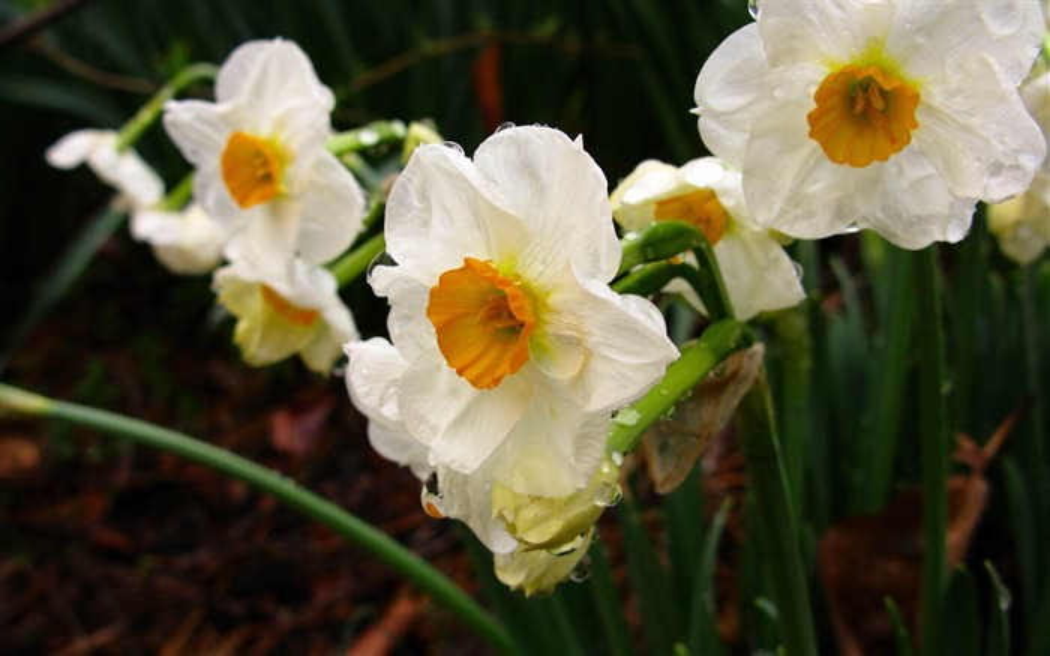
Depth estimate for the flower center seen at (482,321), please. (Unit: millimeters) 220
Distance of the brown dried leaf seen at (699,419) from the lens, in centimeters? 25.0
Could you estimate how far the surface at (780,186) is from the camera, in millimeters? 237
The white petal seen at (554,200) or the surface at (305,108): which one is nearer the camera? white petal seen at (554,200)
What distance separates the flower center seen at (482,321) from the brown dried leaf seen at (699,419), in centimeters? 4.7
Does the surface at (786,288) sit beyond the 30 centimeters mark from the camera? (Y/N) N
